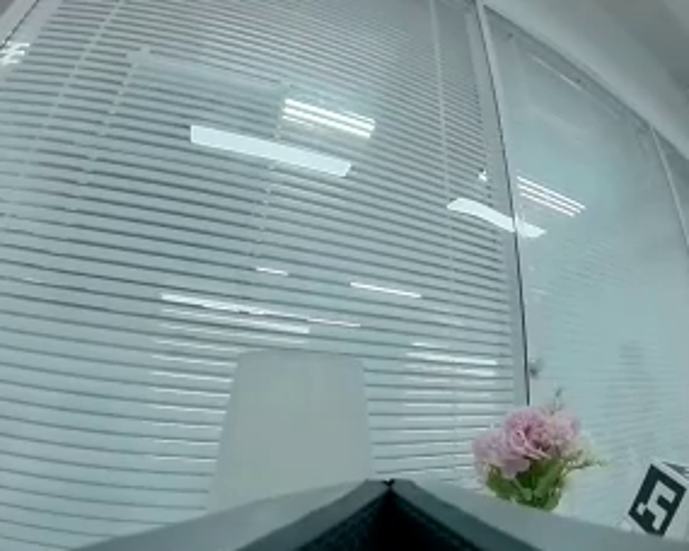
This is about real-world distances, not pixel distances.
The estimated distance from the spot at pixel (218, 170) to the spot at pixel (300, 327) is 29 centimeters.
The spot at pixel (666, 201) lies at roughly 116 centimeters from the camera.
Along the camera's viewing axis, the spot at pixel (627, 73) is 145 centimeters out.
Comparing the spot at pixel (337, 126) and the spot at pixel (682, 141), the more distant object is the spot at pixel (682, 141).
